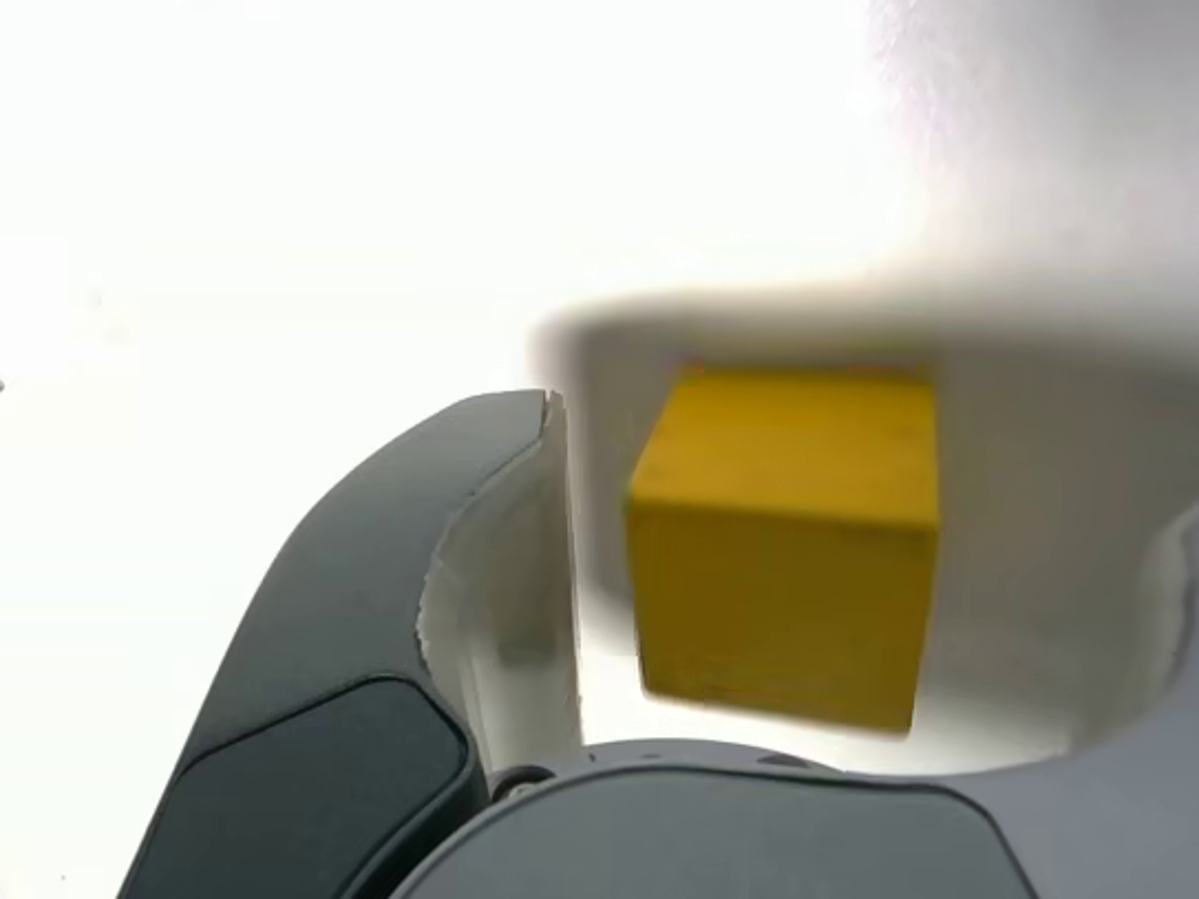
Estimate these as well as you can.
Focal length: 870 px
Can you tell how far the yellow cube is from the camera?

11.7 centimeters

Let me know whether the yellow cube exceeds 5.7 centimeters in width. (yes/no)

No

